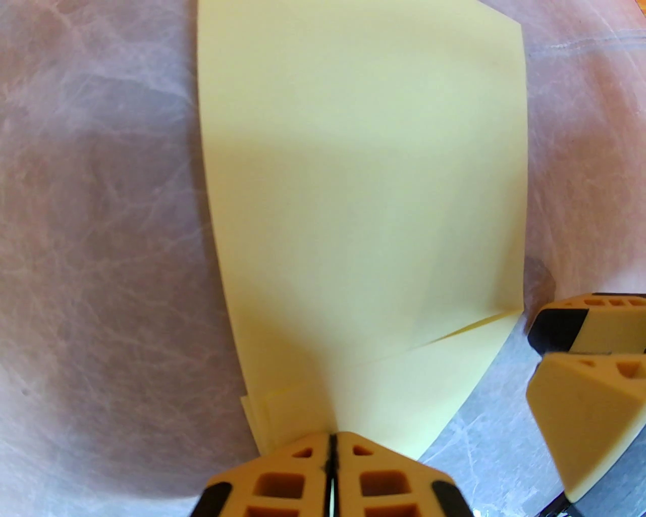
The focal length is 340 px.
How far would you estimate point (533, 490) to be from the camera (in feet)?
0.627

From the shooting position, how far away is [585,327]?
0.094m

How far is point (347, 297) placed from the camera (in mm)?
82

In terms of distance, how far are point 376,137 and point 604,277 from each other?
163mm

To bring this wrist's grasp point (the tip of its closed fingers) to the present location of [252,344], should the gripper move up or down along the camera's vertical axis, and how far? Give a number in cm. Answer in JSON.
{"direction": "up", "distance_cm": 2.9}

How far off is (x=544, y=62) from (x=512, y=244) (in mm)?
79

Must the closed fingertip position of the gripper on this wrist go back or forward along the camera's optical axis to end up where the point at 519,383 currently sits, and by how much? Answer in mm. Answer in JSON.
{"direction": "forward", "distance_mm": 31}

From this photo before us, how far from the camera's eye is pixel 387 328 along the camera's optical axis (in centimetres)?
8.9

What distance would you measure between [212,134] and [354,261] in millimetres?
44

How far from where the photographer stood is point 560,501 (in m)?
0.270

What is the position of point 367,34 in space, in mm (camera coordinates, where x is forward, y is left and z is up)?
(67, -11, 58)

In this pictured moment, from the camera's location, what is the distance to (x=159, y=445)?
74mm

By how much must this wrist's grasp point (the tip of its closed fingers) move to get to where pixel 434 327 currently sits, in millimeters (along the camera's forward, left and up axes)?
(3, -38, 29)

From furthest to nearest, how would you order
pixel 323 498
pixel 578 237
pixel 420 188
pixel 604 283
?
1. pixel 604 283
2. pixel 578 237
3. pixel 420 188
4. pixel 323 498

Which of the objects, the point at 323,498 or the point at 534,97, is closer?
the point at 323,498

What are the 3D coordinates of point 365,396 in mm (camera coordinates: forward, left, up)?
(91, -12, -35)

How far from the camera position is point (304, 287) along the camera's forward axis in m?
0.078

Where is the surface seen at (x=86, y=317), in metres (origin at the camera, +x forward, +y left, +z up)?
(0.061, 0.053, -0.010)

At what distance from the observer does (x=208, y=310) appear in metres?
0.071

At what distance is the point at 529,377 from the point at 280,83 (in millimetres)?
148

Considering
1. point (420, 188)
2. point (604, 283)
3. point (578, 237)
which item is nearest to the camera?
point (420, 188)

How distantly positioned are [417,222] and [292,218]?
3.3cm

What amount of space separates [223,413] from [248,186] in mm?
55

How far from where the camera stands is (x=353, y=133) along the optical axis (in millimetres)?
73

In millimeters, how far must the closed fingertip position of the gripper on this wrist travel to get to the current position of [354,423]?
15

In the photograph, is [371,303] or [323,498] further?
[371,303]

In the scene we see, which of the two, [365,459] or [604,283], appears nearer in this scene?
[365,459]
